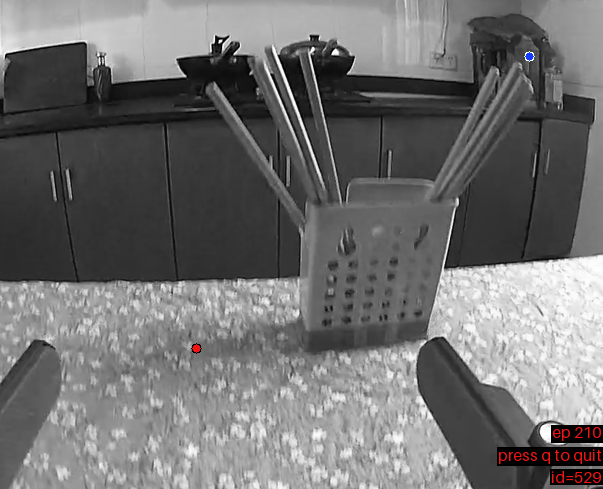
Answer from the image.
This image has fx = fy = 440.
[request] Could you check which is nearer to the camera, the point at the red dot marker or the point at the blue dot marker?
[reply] The point at the red dot marker
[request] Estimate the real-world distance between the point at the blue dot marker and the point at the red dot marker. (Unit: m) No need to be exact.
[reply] ~2.02 m
